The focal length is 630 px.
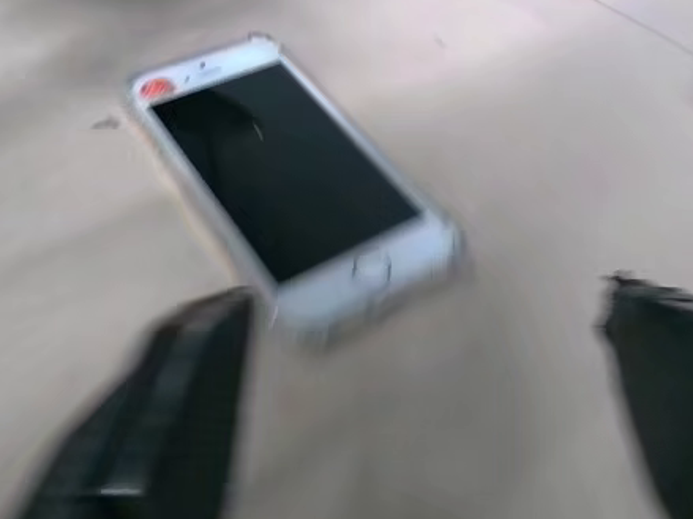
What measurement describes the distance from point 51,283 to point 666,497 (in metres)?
0.157

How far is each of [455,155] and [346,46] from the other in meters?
0.072

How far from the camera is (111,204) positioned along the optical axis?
0.190 metres

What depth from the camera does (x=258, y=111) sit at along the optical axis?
0.694 feet

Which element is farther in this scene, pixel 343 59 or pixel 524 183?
pixel 343 59

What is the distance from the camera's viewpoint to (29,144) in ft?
0.677

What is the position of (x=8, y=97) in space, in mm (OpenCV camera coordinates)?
(-118, -57, 219)

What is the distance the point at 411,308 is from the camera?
165 millimetres

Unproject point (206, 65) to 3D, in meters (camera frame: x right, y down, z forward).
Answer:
(-0.051, -0.070, 0.226)

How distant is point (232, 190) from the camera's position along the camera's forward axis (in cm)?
19.0

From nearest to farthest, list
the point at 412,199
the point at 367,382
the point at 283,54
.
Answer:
the point at 367,382 → the point at 412,199 → the point at 283,54

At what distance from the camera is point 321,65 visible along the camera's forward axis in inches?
9.22

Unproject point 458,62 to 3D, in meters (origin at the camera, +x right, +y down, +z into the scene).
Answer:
(0.042, -0.074, 0.232)

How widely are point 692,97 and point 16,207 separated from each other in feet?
0.758

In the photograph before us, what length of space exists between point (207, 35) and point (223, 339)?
0.194 m

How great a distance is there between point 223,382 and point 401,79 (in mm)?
170

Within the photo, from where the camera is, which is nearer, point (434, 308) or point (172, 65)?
point (434, 308)

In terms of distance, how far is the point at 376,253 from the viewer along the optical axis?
0.576ft

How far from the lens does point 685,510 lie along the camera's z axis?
74 millimetres

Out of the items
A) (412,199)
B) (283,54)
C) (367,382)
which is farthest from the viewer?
(283,54)

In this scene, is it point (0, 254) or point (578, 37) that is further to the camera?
point (578, 37)

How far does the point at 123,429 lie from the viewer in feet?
0.214
